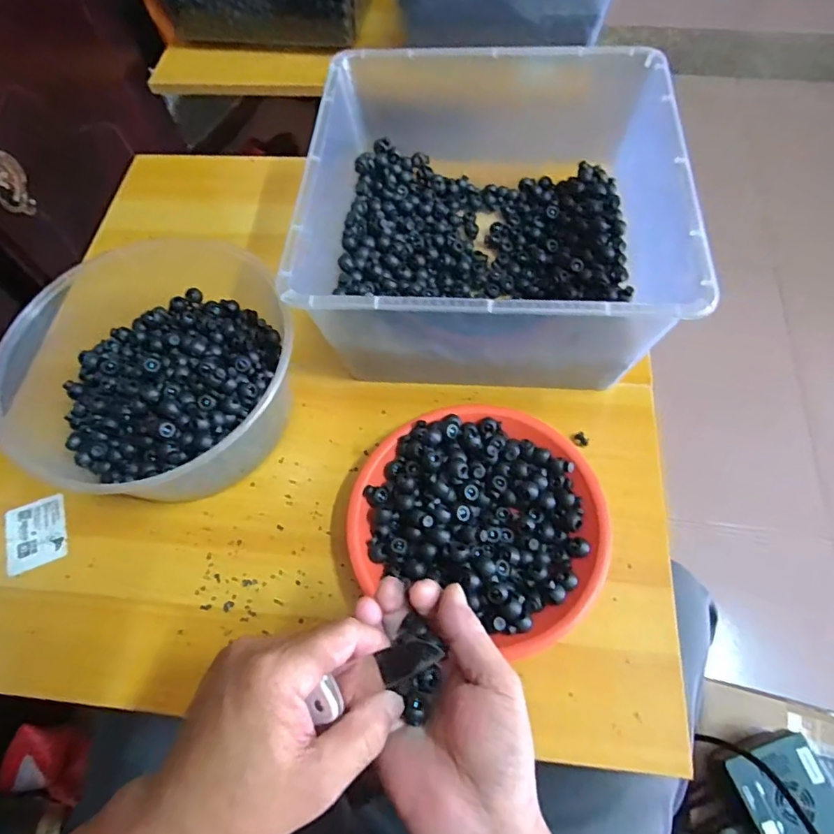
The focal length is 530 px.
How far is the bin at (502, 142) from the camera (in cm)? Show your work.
Edge pixels: (277, 271), (716, 274)
Real size: about 39.9 cm
Size in the image = sqrt((716 - 277)^2 + (274 - 271)^2) = 439 px
Distance from the camera = focal length * real size / size in the image = 530 * 39.9 / 439 = 48.2 cm
